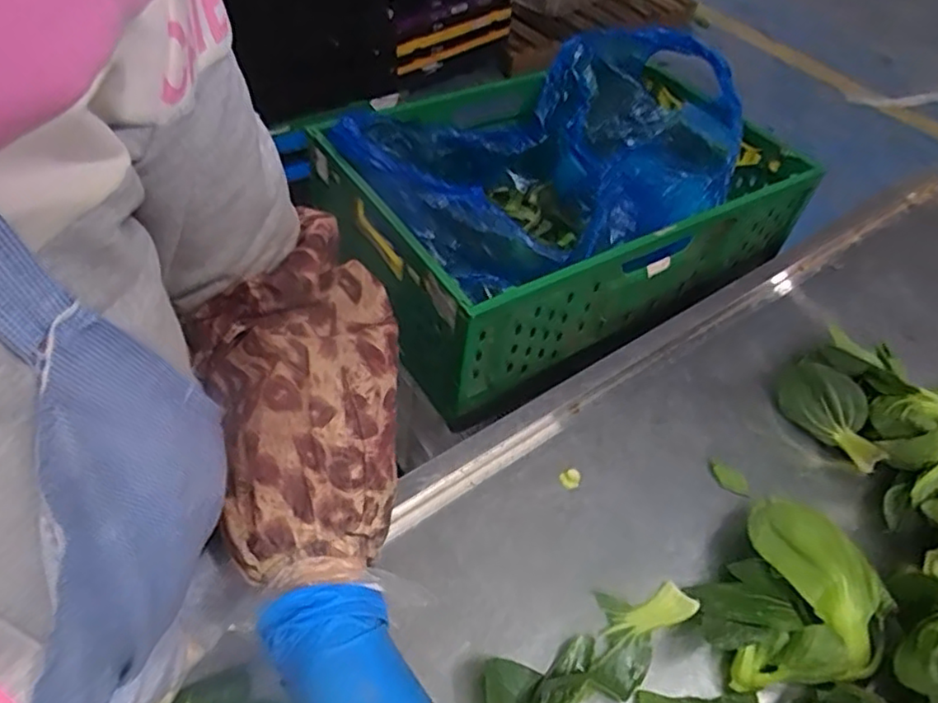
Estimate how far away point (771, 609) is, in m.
0.398
